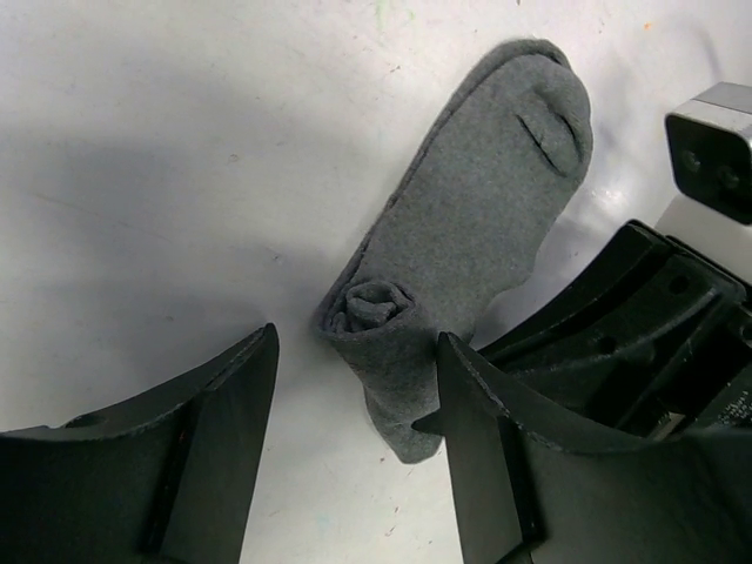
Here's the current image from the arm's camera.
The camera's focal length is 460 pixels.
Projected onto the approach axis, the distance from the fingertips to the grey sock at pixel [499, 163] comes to 7.8 cm.
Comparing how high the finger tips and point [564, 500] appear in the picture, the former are higher.
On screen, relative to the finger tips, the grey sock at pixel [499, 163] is higher.
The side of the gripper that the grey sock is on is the right.
